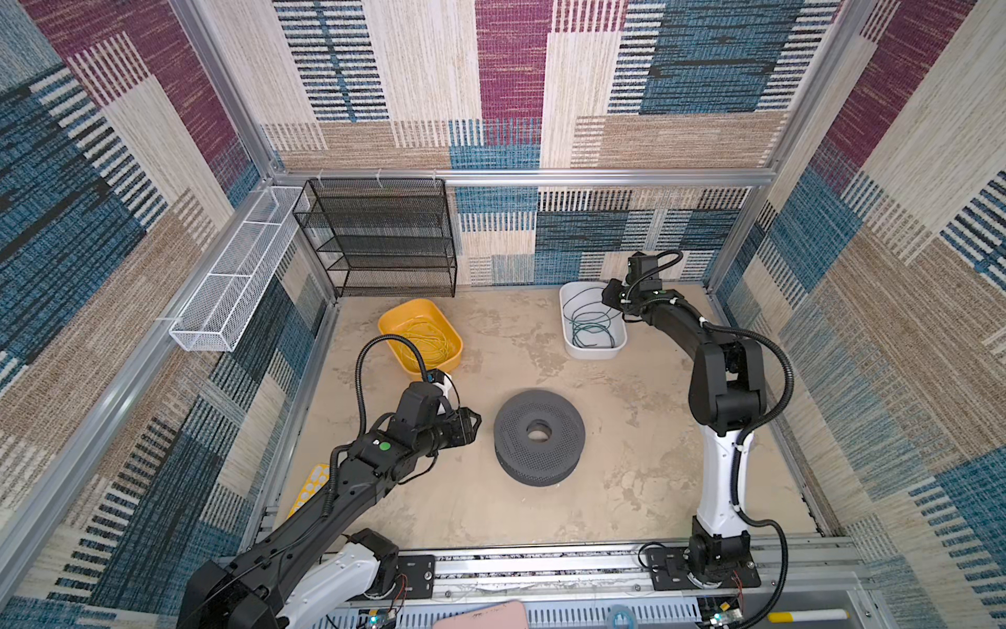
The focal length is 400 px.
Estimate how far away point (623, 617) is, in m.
0.703
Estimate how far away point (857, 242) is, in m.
0.756
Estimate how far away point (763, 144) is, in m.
0.948
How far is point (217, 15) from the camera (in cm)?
72.8
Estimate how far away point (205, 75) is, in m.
0.769
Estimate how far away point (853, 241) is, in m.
0.765
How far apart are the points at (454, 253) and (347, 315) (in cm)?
37.2
